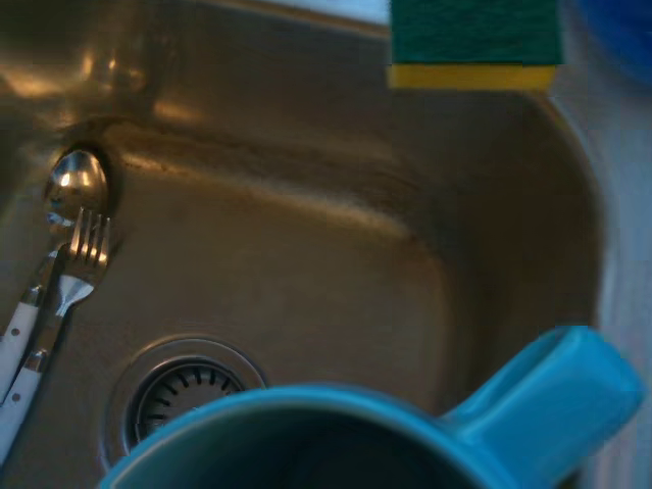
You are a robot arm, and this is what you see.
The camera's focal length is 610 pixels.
### What's the camera depth reading for the drain? Roughly is fine.
Looks like 42 centimetres.

### Can you measure the point at 102,301 to the point at 427,298? Roughly is fine.
That's roughly 22 centimetres.

### how far away is the point at 179,288 from the camera in this shot
Roughly is fine.
It's roughly 43 centimetres from the lens.

